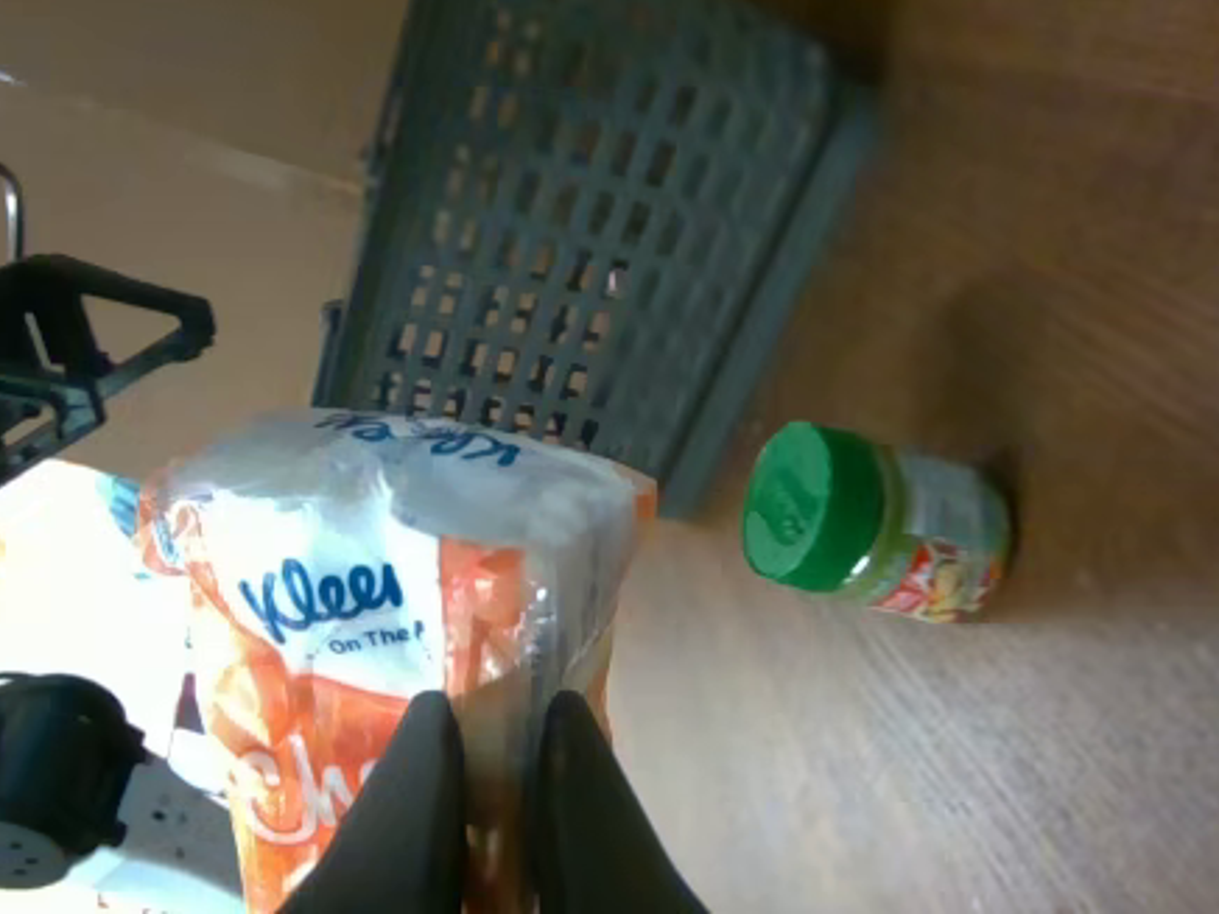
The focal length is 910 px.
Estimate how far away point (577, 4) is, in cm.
47.6
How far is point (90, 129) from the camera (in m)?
0.91
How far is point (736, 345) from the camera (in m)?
0.59
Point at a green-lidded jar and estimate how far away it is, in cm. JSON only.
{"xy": [873, 524], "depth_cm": 33.6}
